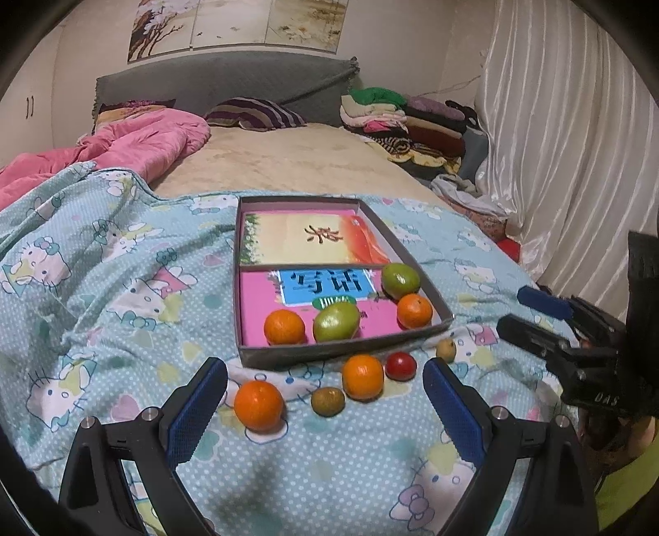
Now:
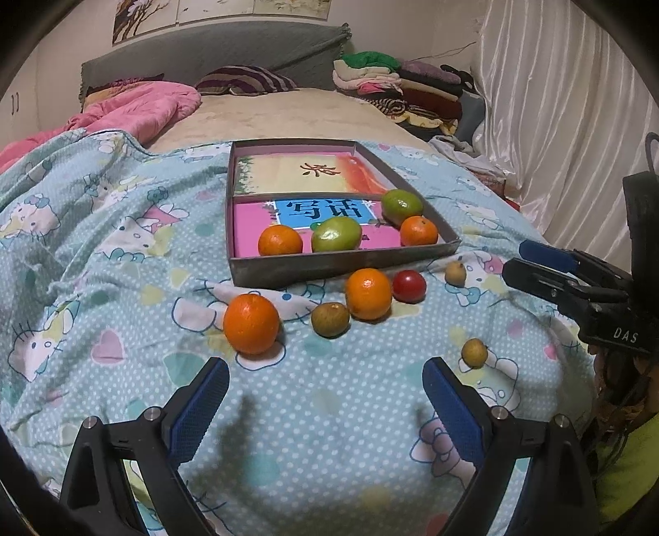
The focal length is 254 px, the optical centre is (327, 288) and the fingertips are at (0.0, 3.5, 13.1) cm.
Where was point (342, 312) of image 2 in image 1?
[338, 397]
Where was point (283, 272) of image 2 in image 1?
[287, 357]
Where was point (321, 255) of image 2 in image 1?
[322, 345]
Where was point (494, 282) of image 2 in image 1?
[482, 355]
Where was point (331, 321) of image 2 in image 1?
[328, 406]
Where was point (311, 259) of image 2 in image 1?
[313, 348]
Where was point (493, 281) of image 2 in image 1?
[482, 354]
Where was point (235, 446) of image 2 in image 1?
[246, 506]
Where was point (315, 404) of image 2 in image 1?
[312, 473]
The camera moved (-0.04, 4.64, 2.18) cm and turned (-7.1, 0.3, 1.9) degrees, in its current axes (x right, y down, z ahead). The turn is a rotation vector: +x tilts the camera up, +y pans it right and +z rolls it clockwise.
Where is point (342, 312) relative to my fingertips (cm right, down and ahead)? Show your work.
Same point in image 1: (338, 397)
Lens distortion: too large to triangulate
Depth by eye: about 17.8 cm
Right of the camera = (x - centre x) * depth / focal length = (342 - 327) * 17.8 / 254 = 1.1 cm
Down from the camera = (y - centre y) * depth / focal length = (312 - 288) * 17.8 / 254 = 1.7 cm
Offset = (right, down, depth) - fingertips = (1.1, 1.7, 17.8) - (0.0, 3.5, 13.1) = (1.1, -1.8, 4.7) cm
If I closed now, would that point be between the fingertips? no
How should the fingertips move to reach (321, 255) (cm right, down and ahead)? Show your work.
Same point in image 1: (322, 345)
Lens distortion: small
Corrected for the turn = (322, 345) rotated by (7.1, -0.3, -1.9) degrees = (322, 313)
Disparity in y = 313 - 255 = 58 px
Pixels from centre = 313 - 288 = 25 px
Depth = (focal length * move down - pixels from centre * move ahead) / disparity = (254 * 4.64 - 25 * 2.18) / 58 = (1178.56 - 54.5) / 58 = 1124.06 / 58 = 19.4 cm
Right of the camera = (x - centre x) * depth / focal length = (321 - 327) * 19.4 / 254 = -0.5 cm
Down from the camera = (y - centre y) * depth / focal length = (255 - 288) * 19.4 / 254 = -2.5 cm
Offset = (right, down, depth) - fingertips = (-0.5, -2.5, 19.4) - (0.0, 3.5, 13.1) = (-0.5, -6.0, 6.3) cm
If I closed now, would that point be between the fingertips? no
